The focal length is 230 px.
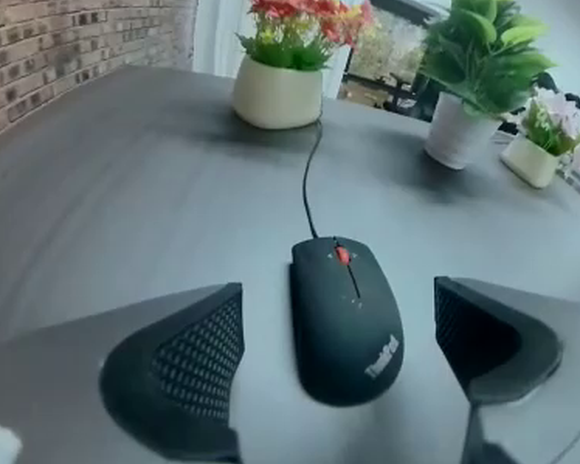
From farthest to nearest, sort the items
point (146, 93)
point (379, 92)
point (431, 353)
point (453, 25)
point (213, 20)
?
point (379, 92)
point (213, 20)
point (146, 93)
point (453, 25)
point (431, 353)

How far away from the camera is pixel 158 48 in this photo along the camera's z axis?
1.208m

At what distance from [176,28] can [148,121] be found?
1774 millimetres

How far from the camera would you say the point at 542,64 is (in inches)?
6.12

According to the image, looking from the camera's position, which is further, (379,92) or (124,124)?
(379,92)

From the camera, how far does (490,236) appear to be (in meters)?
0.225

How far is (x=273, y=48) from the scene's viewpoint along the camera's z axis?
0.753 ft

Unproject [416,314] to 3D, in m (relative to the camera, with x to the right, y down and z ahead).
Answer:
(0.090, 0.065, 0.158)

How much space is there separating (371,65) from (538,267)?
2.485 m

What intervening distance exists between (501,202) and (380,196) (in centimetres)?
24.0

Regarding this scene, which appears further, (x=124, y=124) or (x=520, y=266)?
(x=124, y=124)

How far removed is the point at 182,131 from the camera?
0.265m

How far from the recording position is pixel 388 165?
298mm

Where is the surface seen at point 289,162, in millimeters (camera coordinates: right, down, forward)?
(-2, -80, 263)

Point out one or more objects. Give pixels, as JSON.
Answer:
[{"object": "black computer mouse", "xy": [343, 303]}]

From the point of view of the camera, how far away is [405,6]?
1341 millimetres

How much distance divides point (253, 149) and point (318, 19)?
16.7cm

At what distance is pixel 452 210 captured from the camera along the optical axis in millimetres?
251
